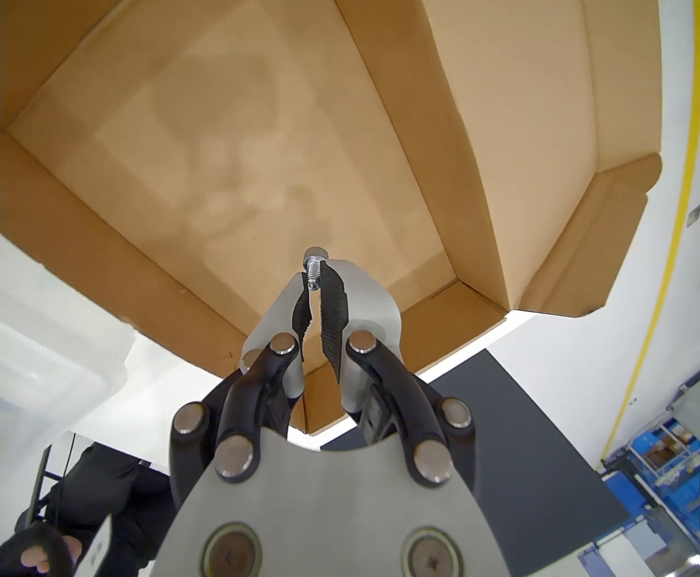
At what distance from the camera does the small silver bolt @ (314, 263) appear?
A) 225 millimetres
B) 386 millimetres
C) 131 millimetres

C) 131 millimetres

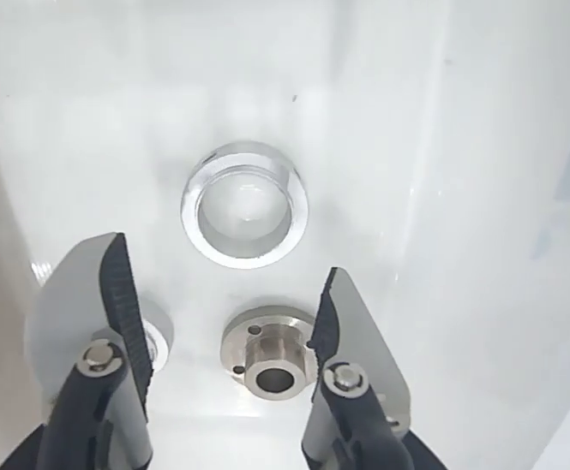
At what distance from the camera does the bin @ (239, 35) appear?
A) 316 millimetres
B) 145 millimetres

B) 145 millimetres

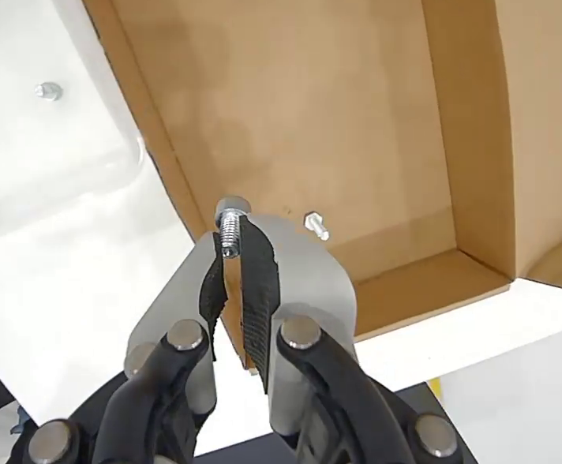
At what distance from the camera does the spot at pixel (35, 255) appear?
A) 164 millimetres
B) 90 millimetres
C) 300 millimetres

C) 300 millimetres

